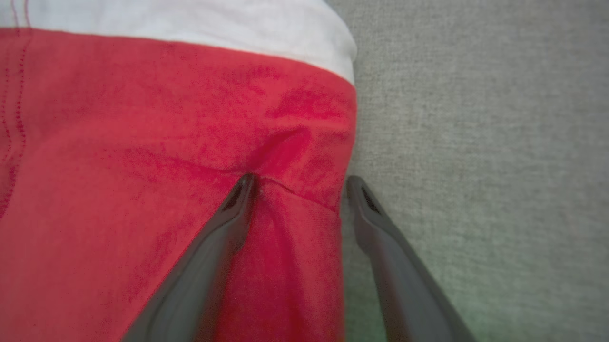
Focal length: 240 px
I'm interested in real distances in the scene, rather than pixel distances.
Work out how far the spot at [416, 124] is from the spot at [503, 93].
3.6 cm

Give an estimate of the distance between the spot at [454, 51] and the spot at [469, 82].
1.7 cm

Could you estimate how far the spot at [469, 82] is from the camera?
9.6 cm

Estimate the camera's range to the spot at [503, 93].
9.1 cm

Can you tell how far the spot at [504, 115] is from the camera?
8.9 cm

How far would I have to move to get from the spot at [494, 112] to the spot at [419, 51] in a straight line?
4.2 cm

Could you estimate how far the spot at [416, 124] is from the camera?
9.5 cm

